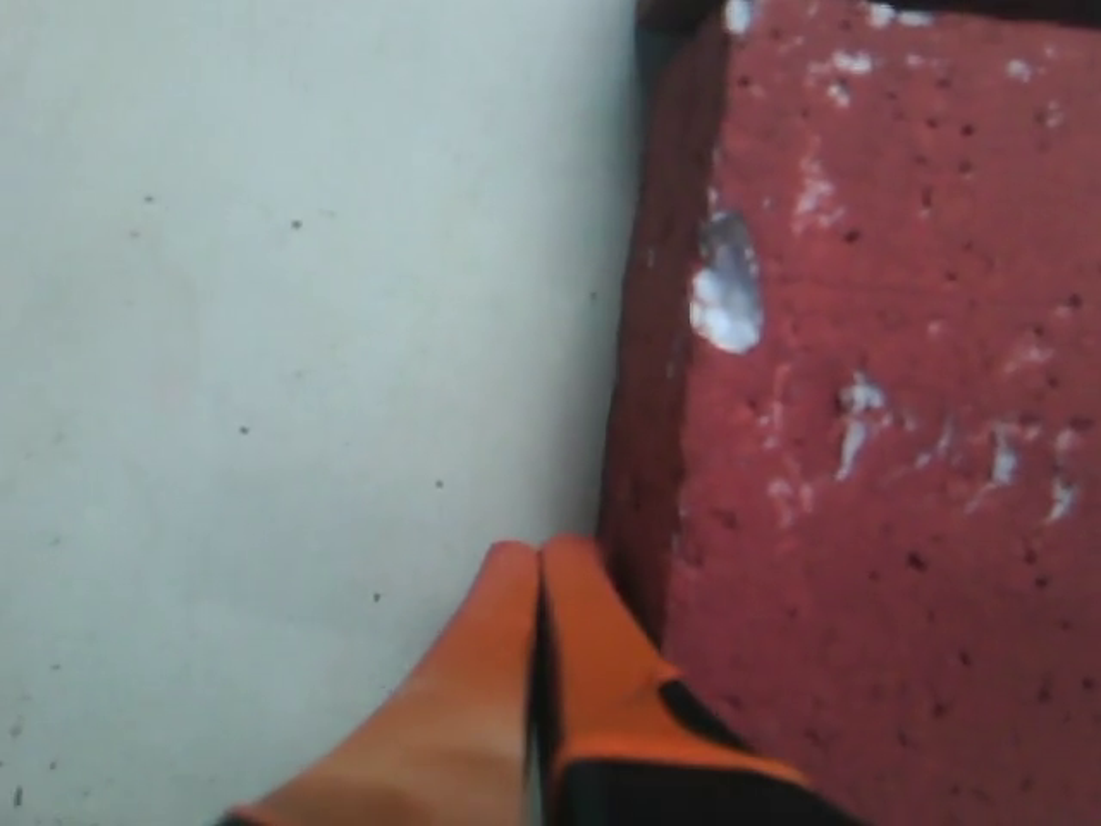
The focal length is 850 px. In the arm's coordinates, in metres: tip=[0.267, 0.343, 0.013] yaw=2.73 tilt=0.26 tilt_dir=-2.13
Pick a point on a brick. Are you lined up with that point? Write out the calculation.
Brick: pixel (878, 432)
Spot straight below the gripper: (536, 556)
Offset right in the image ≈ 0.038 m
Offset up in the image ≈ 0.028 m
Image right, in the arm's axes = (cos(yaw), sin(yaw)) = (cos(2.73), sin(2.73)) = (-0.916, 0.400)
Image up, in the arm's axes = (-sin(yaw), cos(yaw)) = (-0.400, -0.916)
Move = offset right × image right + offset up × image up = 0.038 × (-0.916, 0.400) + 0.028 × (-0.400, -0.916) = (-0.046, -0.010) m
New position = tip + move = (0.267, 0.343) + (-0.046, -0.010) = (0.221, 0.333) m
Length of the move = √((-0.046)² + (-0.010)²) = 0.047 m
Lined up (within 0.02 m)? 0.047 ≥ 0.02, so no
